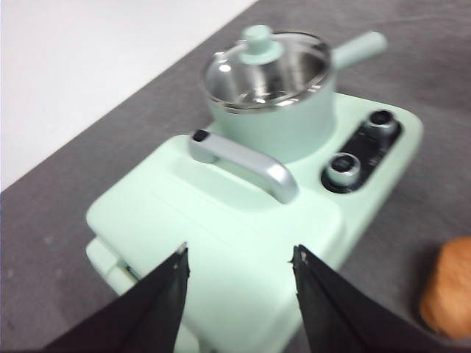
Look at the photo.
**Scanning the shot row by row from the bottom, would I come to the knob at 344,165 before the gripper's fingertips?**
nope

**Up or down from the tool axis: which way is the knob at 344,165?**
down

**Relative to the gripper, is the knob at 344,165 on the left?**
nope

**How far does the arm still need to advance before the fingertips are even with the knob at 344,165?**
8.6 inches

